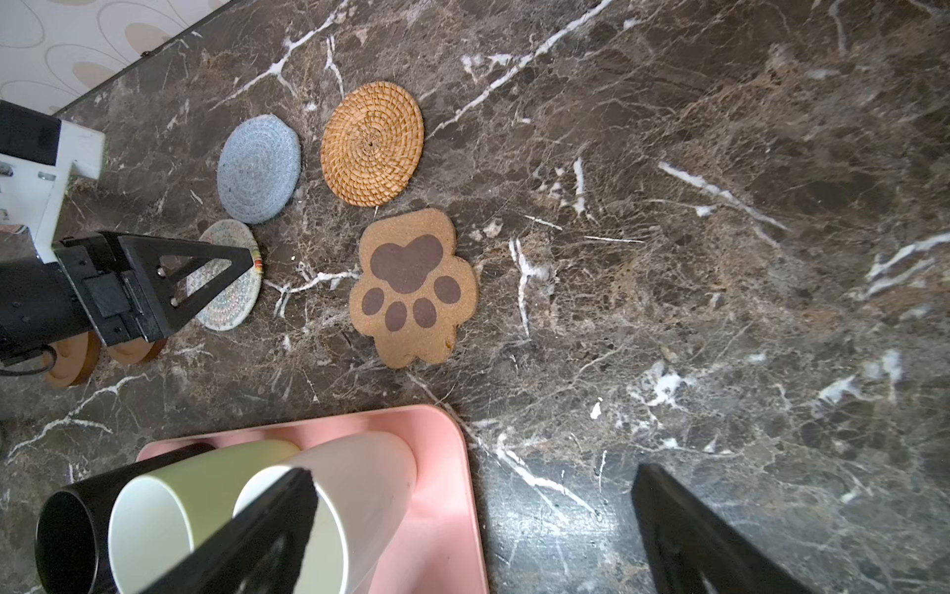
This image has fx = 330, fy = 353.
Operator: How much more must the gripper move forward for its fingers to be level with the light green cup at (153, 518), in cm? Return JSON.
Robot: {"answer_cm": 8.3}
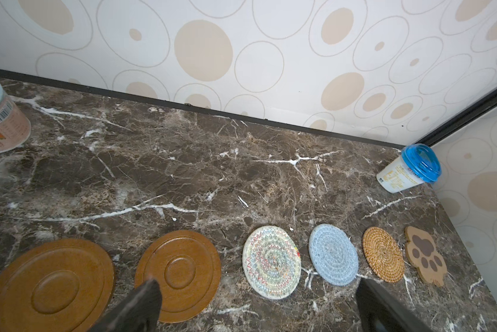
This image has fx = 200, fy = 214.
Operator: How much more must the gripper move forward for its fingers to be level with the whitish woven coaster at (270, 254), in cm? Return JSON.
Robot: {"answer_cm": 18.1}
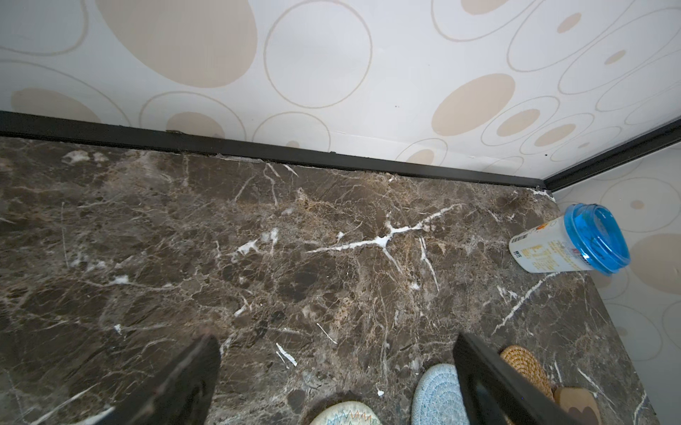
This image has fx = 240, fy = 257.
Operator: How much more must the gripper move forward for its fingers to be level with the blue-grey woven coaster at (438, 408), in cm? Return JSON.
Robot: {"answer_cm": 7.4}
